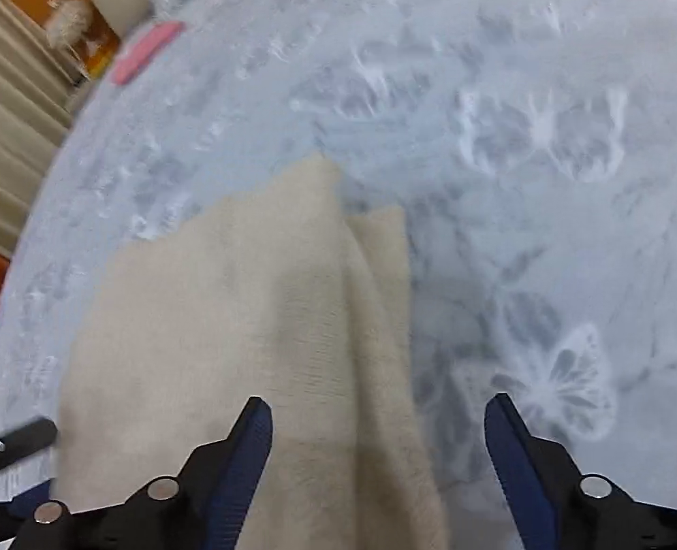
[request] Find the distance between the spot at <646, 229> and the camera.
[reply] 6.6 in
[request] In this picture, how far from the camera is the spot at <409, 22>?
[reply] 14.3 in
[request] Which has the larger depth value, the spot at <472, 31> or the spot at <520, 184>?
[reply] the spot at <472, 31>
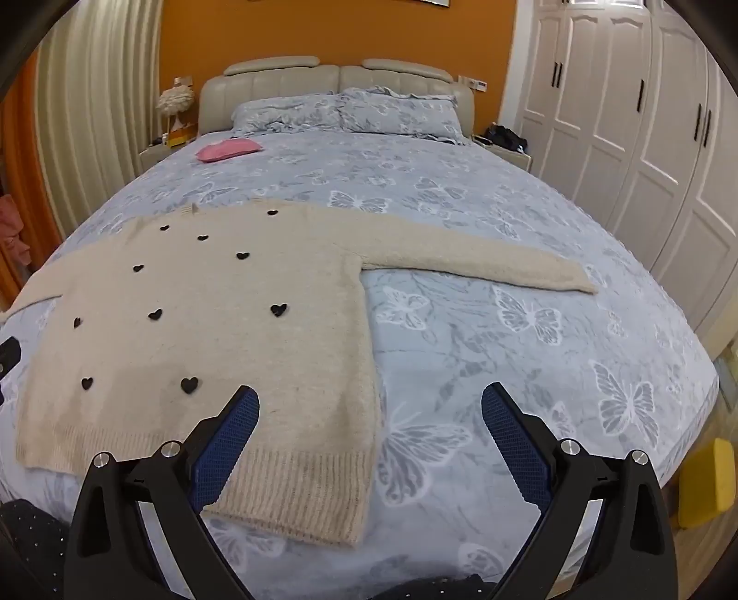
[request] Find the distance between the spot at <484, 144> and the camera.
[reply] 65.4 in
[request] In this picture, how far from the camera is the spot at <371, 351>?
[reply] 10.6 in
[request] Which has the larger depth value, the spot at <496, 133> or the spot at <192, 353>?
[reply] the spot at <496, 133>
